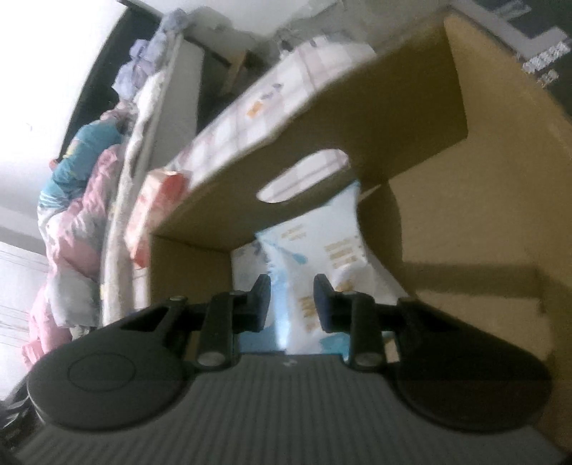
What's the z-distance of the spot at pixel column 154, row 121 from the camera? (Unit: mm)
794 mm.
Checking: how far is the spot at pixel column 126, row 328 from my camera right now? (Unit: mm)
65 mm or so.
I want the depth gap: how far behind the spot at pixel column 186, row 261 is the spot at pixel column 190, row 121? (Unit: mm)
Estimated 752 mm.
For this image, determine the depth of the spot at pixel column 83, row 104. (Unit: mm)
Estimated at 1405 mm.
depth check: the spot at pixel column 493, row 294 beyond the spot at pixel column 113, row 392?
Yes.
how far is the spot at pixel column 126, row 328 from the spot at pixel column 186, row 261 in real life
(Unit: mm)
About 180 mm, straight-line.
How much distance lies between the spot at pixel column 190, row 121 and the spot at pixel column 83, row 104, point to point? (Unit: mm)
Around 1289 mm.
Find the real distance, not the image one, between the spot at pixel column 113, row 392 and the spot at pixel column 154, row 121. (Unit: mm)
Estimated: 948 mm.
